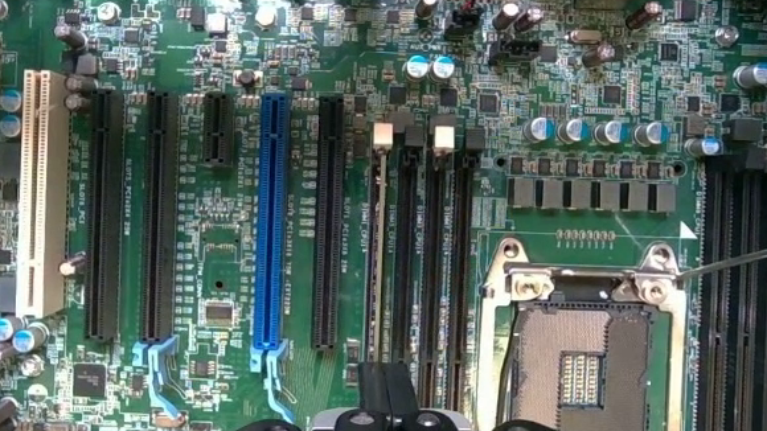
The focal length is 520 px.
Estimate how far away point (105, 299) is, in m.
0.184
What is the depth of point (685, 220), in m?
0.193
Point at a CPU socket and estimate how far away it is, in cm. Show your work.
Position in the image: (589, 357)
Edge pixels: (479, 349), (683, 359)
Span in the image = √((683 - 479)² + (359 - 349)²) = 204 px
Real span ≈ 7.7 cm
Distance = focal length × real span / span in the image = 520 × 7.7 / 204 = 19.6 cm
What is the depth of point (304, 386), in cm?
19.3
